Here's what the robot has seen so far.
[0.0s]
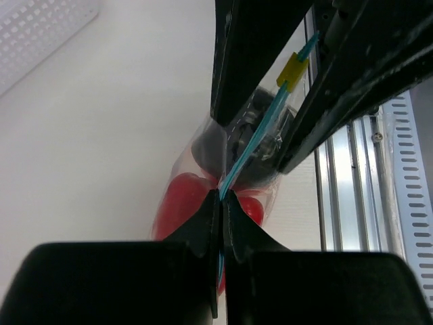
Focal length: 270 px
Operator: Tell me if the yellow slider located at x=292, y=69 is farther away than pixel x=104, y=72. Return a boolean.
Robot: false
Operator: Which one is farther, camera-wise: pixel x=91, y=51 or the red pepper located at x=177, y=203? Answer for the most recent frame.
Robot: pixel x=91, y=51
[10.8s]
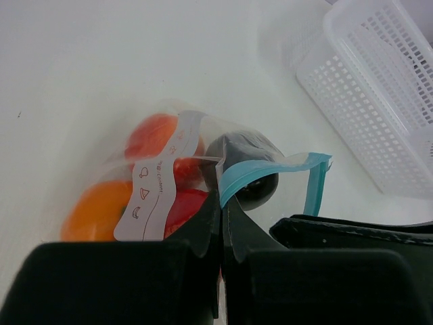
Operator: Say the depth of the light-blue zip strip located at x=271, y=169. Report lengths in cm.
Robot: 15.6
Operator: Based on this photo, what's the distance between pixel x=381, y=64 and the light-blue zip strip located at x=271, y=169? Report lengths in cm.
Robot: 51.9
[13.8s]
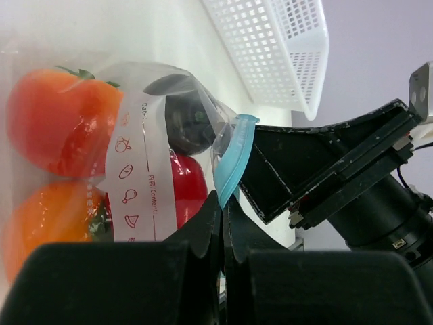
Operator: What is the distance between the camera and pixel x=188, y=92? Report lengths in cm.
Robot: 18.2
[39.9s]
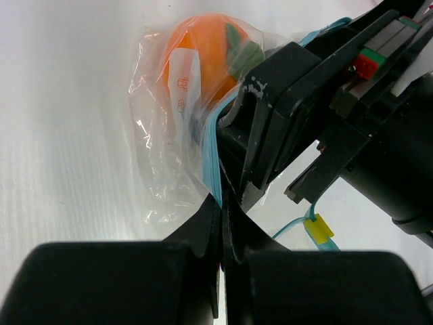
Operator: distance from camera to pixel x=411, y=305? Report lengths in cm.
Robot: 2.9
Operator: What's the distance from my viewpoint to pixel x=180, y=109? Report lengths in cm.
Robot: 16.7
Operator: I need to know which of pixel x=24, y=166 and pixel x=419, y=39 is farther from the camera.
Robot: pixel x=24, y=166
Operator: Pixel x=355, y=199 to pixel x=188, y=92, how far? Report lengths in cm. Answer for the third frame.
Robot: 13.4
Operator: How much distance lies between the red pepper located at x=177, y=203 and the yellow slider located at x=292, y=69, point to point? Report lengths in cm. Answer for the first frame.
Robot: 9.7
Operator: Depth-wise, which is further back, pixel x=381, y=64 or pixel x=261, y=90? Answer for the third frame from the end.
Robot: pixel x=381, y=64
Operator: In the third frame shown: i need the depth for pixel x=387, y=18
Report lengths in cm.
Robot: 56.3
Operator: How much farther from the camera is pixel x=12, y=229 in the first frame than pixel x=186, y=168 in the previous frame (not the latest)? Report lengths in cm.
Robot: 12.3
